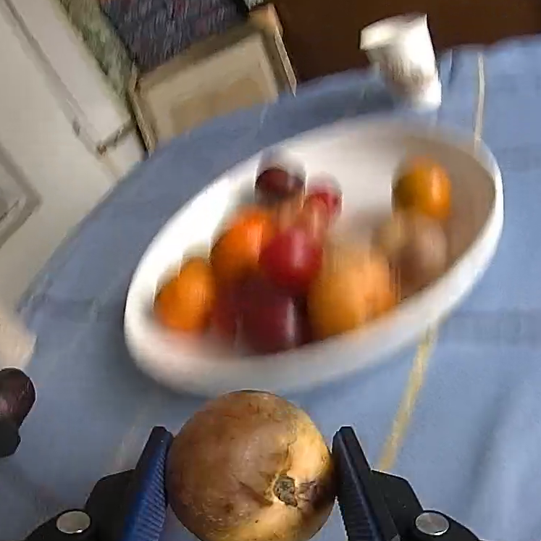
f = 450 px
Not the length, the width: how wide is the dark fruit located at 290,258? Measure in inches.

1.0 in

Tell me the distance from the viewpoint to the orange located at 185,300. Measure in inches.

10.3 in

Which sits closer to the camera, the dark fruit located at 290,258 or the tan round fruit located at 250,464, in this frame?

the tan round fruit

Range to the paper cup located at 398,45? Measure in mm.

355 mm

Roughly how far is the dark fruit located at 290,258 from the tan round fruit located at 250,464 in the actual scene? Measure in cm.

12.5 cm

